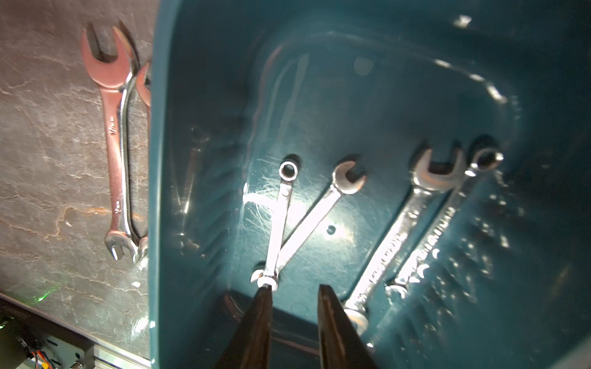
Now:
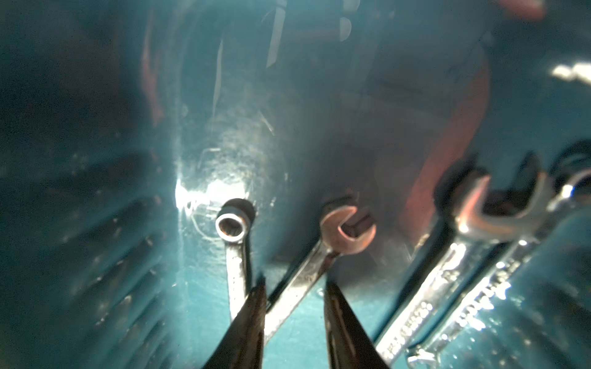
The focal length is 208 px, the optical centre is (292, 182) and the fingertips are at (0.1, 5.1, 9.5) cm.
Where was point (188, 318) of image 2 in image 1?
[238, 239]
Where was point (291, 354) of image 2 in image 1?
[302, 281]
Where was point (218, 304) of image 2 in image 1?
[260, 230]
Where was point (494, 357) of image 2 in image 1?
[445, 286]
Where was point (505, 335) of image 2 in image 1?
[452, 268]
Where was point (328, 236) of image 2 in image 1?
[337, 179]
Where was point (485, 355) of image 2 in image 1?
[438, 285]
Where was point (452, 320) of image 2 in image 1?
[416, 254]
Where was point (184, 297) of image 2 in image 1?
[239, 220]
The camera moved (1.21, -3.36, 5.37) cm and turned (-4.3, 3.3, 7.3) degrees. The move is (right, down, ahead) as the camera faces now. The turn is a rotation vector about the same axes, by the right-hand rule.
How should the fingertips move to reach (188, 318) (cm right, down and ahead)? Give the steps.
Same point in image 1: (238, 239)
Lens distortion: small
Corrected for the turn = (238, 239) rotated by (4.3, -3.3, -7.3) degrees = (233, 230)
Parallax in y = 230 - 318 = -88 px
Pixels from centre = 230 - 182 = 48 px
Depth = (focal length · move down - pixels from centre · move ahead) / parallax = (208 · (-3.36) - 48 · 5.37) / (-88) = (-698.88 - 257.76) / (-88) = -956.64 / (-88) = 10.9 cm
Right of the camera ≈ -5.5 cm
Down from the camera ≈ 6.7 cm
From the fingertips = (right, down, depth) - fingertips = (-5.5, 6.7, 10.9) - (0.1, 5.1, 9.5) = (-5.6, 1.6, 1.4) cm
Between the fingers? no
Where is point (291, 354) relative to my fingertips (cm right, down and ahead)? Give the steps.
Same point in image 1: (302, 281)
Lens distortion: small
Corrected for the turn = (302, 281) rotated by (4.3, -3.3, -7.3) degrees = (301, 261)
Parallax in y = 261 - 354 = -93 px
Pixels from centre = 261 - 182 = 79 px
Depth = (focal length · move down - pixels from centre · move ahead) / parallax = (208 · (-3.36) - 79 · 5.37) / (-93) = (-698.88 - 424.23) / (-93) = -1123.11 / (-93) = 12.1 cm
Right of the camera ≈ -0.1 cm
Down from the camera ≈ 9.4 cm
From the fingertips = (right, down, depth) - fingertips = (-0.1, 9.4, 12.1) - (0.1, 5.1, 9.5) = (-0.2, 4.3, 2.6) cm
Between the fingers? no
